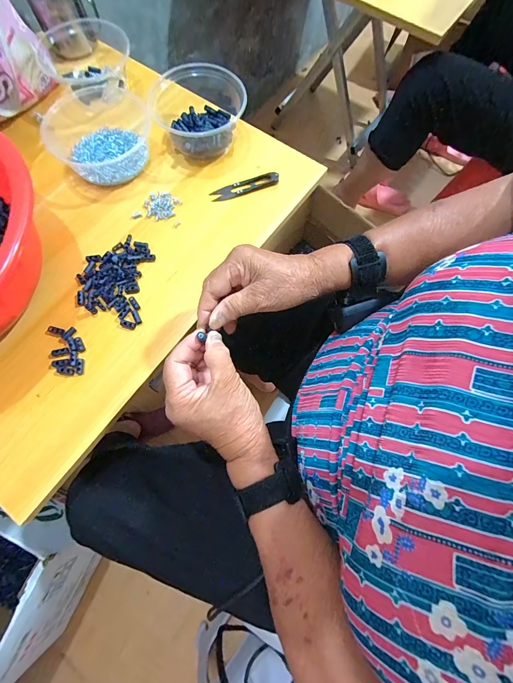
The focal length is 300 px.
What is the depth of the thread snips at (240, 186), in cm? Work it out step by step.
Edge pixels: (213, 197), (279, 176)
True size ≈ 10.2 cm
Size in the image = √((279 − 213)² + (197 − 176)²) = 69 px
Distance from the camera = focal length × true size / size in the image = 300 × 10.2 / 69 = 44.3 cm
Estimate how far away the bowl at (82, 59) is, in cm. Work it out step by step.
Edge pixels: (34, 54), (129, 54)
True size ≈ 15.5 cm
Size in the image = 129 − 34 = 95 px
Distance from the camera = focal length × true size / size in the image = 300 × 15.5 / 95 = 48.9 cm
